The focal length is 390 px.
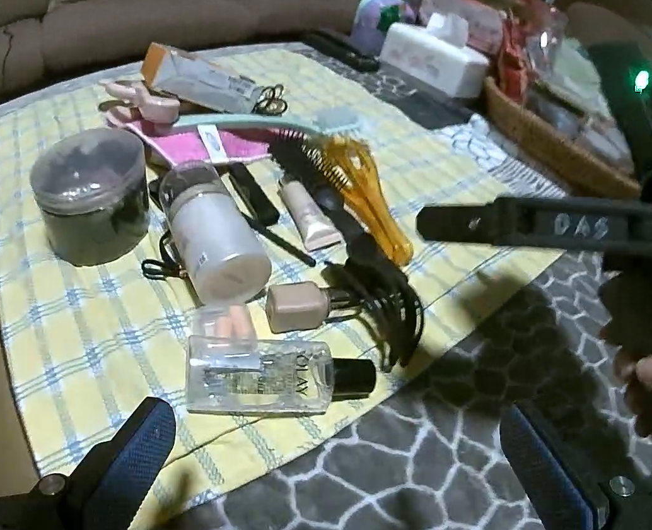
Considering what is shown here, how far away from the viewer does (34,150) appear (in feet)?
1.019

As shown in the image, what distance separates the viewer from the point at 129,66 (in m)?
0.492

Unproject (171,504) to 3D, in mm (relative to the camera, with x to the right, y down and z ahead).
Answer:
(-75, 112, 150)

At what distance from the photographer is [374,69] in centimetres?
61.9

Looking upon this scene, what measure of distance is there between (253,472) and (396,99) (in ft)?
1.750

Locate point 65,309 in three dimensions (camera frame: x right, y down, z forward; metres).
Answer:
(-0.165, 0.025, 0.206)

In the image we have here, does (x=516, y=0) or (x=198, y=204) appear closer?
(x=198, y=204)

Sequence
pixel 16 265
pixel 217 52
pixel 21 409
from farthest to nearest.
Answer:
pixel 217 52, pixel 16 265, pixel 21 409

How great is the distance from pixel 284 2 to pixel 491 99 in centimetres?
92.6

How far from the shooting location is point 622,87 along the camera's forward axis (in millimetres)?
121

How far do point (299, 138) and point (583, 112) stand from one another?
0.396 meters

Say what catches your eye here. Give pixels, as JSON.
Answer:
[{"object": "clear bottle", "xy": [265, 383]}]

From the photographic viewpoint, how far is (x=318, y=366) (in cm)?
19.1

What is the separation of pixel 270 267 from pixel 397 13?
2.204 feet

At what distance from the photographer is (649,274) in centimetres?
13.4

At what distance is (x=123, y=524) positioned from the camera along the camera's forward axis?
0.223ft

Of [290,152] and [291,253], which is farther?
[290,152]

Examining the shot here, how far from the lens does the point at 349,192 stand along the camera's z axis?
333 mm
